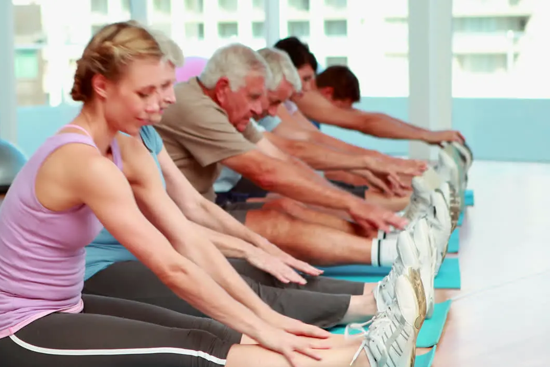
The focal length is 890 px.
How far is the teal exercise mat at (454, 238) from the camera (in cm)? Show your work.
Edge pixels: (457, 227), (456, 252)
Real size ≈ 12.0 cm
Size in pixels = √((457 − 456)² + (252 − 227)²) = 25 px
Depth = focal length × real size / size in pixels = 890 × 12.0 / 25 = 427.2 cm
